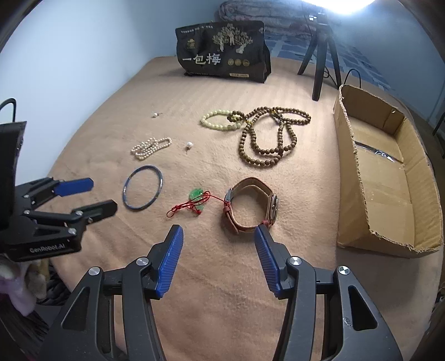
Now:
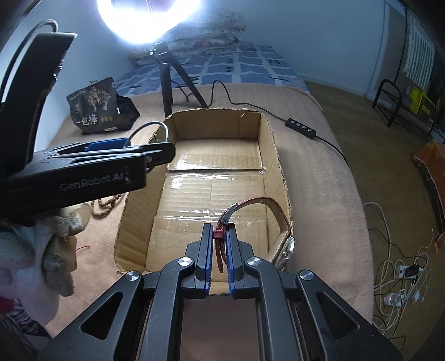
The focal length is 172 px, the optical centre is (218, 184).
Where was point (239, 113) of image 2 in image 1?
[391, 109]
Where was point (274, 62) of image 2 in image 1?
[367, 65]
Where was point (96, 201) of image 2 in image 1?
[246, 146]
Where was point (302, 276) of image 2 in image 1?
on the gripper
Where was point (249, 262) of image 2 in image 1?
on the gripper
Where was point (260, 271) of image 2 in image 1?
on the gripper
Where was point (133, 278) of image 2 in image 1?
on the gripper
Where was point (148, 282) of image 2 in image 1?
on the gripper
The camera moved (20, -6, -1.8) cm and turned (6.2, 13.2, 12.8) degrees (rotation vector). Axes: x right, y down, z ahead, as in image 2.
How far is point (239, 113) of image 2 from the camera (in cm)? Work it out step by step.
In image 1: (391, 109)
Lens distortion: too large to triangulate
Depth by eye ≈ 26.7 cm
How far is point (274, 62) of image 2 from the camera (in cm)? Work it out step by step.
In image 1: (367, 65)
Lens distortion: too large to triangulate
Depth by eye ≈ 69.3 cm
